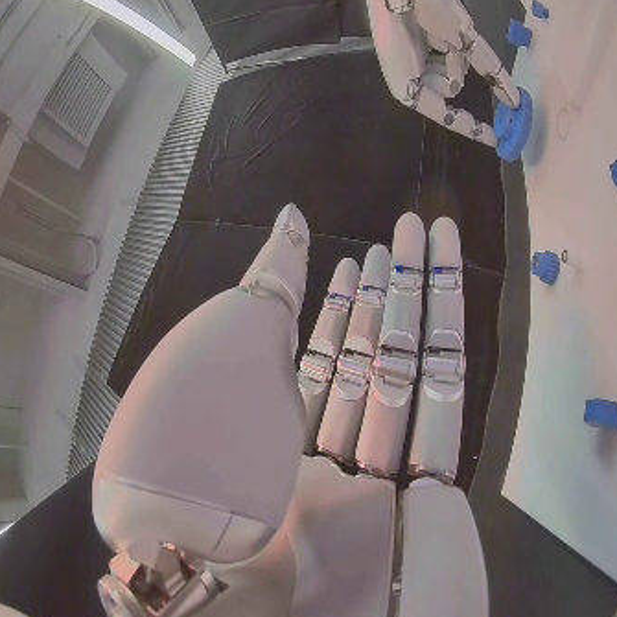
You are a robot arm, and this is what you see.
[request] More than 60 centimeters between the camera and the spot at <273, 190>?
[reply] yes
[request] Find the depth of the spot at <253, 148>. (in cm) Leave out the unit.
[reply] 98.8
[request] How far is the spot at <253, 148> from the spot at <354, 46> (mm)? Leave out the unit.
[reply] 657
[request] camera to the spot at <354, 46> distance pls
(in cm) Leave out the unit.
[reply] 96.0
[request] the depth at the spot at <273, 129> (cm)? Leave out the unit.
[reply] 97.4
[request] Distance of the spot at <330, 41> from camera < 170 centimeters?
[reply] yes
